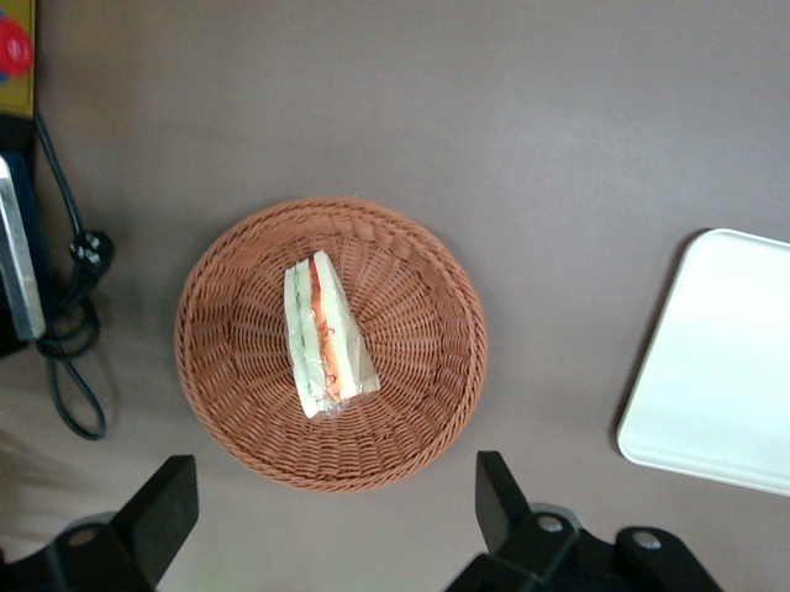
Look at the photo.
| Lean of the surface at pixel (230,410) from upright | 32 deg |
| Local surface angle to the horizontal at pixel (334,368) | 41 deg |
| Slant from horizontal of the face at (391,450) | 59 deg |
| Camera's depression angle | 77 deg |
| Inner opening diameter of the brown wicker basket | 27.2 cm |
